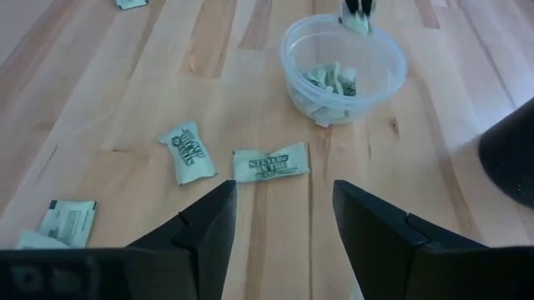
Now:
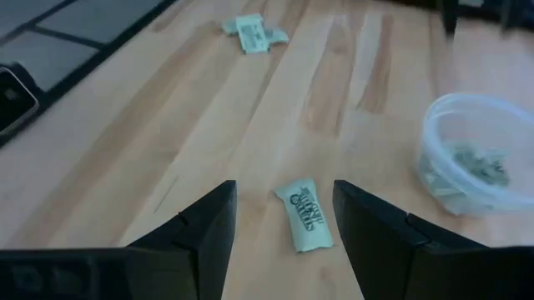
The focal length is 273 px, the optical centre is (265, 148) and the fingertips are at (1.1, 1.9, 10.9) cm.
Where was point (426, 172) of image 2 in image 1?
[295, 95]
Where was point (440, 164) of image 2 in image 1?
[300, 85]
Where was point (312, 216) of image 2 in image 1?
[192, 152]
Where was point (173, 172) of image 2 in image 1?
[52, 141]
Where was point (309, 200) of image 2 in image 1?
[189, 139]
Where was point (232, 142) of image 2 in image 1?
[113, 101]
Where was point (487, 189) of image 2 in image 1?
[342, 100]
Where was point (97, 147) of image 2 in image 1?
out of view
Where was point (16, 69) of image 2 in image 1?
out of view
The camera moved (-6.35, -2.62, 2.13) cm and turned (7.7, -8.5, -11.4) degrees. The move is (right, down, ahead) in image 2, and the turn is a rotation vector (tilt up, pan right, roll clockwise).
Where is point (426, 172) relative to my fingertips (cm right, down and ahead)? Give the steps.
Match in image 1: (295, 95)
Lens distortion: small
Corrected for the turn = (295, 95) rotated by (-7.7, 8.5, 11.4) degrees = (342, 142)
Shift in x = 342 − 426 = -84 px
Pixels from centre = 342 − 265 = 77 px
Depth = (focal length × move right − pixels from centre × move ahead) / shift = (273 × (-6.35) − 77 × 2.13) / (-84) = (-1733.55 − 164.01) / (-84) = -1897.56 / (-84) = 22.6 cm
Right of the camera ≈ 13.6 cm
Down from the camera ≈ 2.0 cm
From the fingertips = (right, down, depth) − fingertips = (13.6, 2.0, 22.6) − (1.1, 1.9, 10.9) = (12.5, 0.1, 11.7) cm
Between the fingers? no
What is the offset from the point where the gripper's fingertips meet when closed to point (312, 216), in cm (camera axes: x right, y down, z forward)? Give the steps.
Match in image 1: (192, 152)
Lens distortion: small
Corrected for the turn = (192, 152) rotated by (-7.7, 8.5, 11.4) degrees = (230, 178)
Shift in x = 230 − 312 = -82 px
Pixels from centre = 230 − 265 = -35 px
Depth = (focal length × move right − pixels from centre × move ahead) / shift = (273 × (-6.35) − (-35) × 2.13) / (-82) = (-1733.55 − (-74.55)) / (-82) = -1659 / (-82) = 20.2 cm
Right of the camera = (x − centre x) × depth / focal length = (312 − 265) × 20.2 / 273 = 3.5 cm
Down from the camera = (y − centre y) × depth / focal length = (216 − 148) × 20.2 / 273 = 5.0 cm
From the fingertips = (right, down, depth) − fingertips = (3.5, 5.0, 20.2) − (1.1, 1.9, 10.9) = (2.4, 3.1, 9.3) cm
Between the fingers? no
